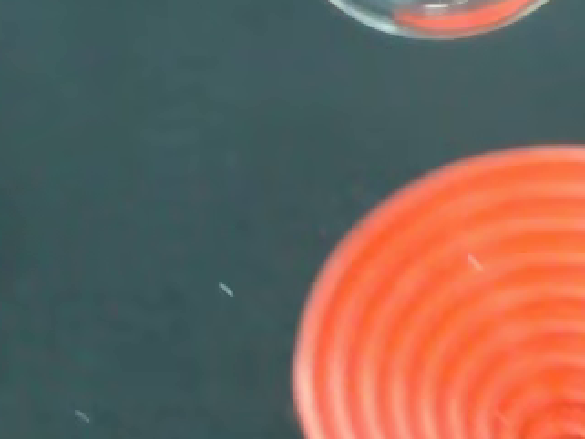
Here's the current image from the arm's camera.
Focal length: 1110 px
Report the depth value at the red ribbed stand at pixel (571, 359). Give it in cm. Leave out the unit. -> 23.6
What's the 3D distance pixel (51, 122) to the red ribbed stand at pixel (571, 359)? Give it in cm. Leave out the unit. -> 19.3
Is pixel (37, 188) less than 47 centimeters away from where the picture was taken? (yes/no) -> yes
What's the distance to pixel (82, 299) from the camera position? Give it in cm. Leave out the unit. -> 30.7
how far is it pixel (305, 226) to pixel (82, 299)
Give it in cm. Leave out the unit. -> 6.3
